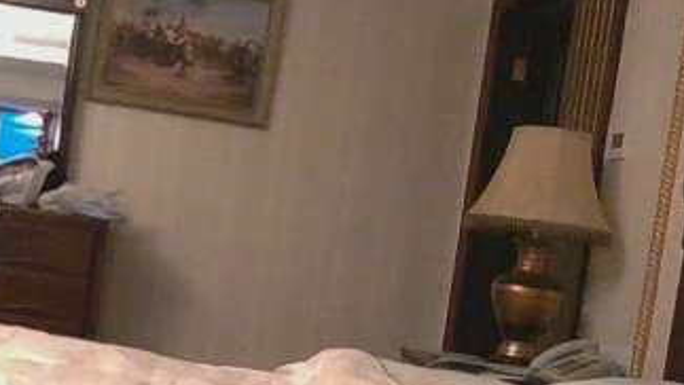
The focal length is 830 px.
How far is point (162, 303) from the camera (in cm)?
379.9
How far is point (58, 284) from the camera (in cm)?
324.3
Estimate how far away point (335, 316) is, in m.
3.882
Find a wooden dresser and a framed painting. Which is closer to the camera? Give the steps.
Wooden dresser: at (43, 257), depth: about 323.0 cm
Framed painting: at (189, 41), depth: about 371.9 cm
Compare the depths: 323.0 < 371.9
Closer to the camera: wooden dresser
